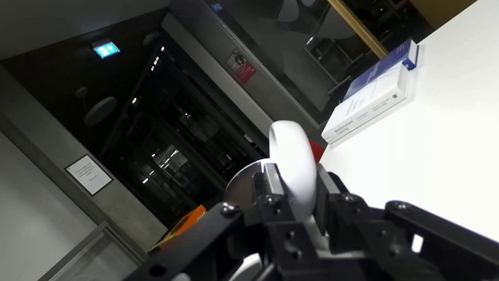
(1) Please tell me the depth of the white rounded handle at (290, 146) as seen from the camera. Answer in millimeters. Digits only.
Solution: 160
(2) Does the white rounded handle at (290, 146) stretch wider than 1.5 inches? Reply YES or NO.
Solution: NO
